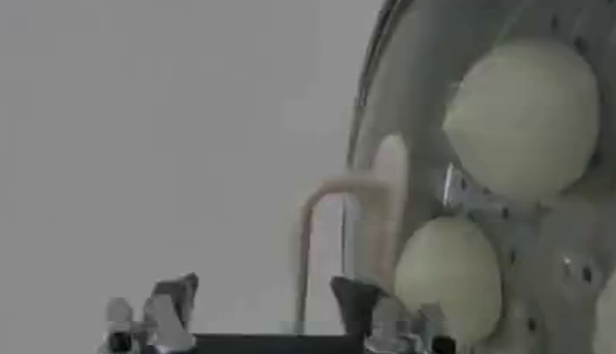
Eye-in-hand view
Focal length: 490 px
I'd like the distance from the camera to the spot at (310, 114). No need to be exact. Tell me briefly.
0.56 m or so.

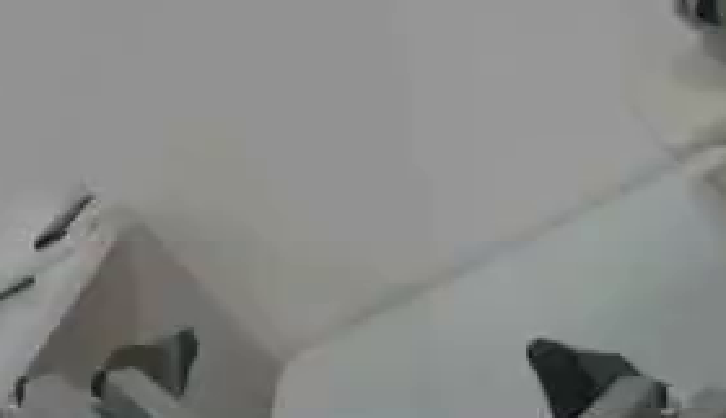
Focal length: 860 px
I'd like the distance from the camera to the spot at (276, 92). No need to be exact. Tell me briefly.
0.75 m or so.

